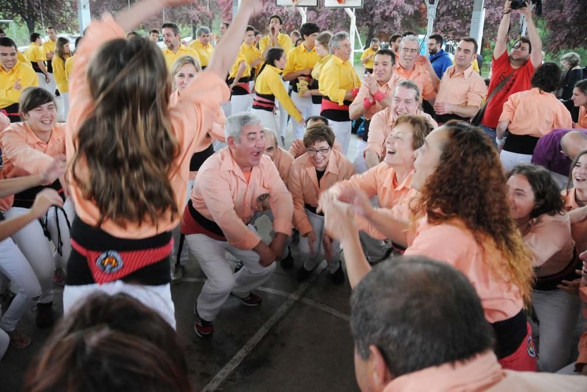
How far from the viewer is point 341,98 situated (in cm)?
530

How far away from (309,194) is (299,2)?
8613mm

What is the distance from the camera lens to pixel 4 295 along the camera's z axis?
3211 mm

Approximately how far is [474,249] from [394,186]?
4.87 feet

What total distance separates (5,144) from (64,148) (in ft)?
1.18

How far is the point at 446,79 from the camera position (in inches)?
201

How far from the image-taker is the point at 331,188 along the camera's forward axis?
8.17 ft

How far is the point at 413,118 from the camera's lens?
2926 mm

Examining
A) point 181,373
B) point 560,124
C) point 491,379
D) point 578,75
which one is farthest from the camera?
point 578,75

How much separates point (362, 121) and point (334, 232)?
7.44 meters

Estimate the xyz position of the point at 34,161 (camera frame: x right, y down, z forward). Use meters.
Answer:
(-1.63, -0.21, 2.80)

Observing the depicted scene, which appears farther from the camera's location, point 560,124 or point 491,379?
point 560,124

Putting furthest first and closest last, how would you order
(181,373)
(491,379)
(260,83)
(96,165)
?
(260,83) → (96,165) → (491,379) → (181,373)

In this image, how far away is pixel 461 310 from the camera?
39.9 inches

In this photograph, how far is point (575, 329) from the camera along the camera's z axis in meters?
2.76

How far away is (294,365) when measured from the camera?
271 cm

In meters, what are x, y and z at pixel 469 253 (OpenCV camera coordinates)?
(0.64, 0.21, 1.62)

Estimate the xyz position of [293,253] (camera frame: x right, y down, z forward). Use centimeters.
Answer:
(0, 54, 419)

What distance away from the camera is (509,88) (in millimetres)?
5020

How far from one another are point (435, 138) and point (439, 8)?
12176mm

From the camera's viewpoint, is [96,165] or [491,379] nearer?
[491,379]

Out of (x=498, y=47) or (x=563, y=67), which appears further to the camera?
(x=563, y=67)

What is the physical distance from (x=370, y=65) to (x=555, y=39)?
16.9 feet
